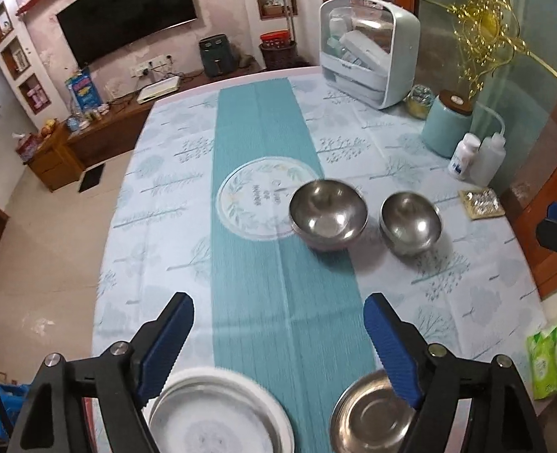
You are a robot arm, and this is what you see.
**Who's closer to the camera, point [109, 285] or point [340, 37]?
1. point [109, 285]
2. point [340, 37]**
1.

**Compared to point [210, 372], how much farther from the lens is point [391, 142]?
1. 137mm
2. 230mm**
2.

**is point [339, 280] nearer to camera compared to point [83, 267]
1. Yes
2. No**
1.

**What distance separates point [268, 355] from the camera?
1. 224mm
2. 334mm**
2.

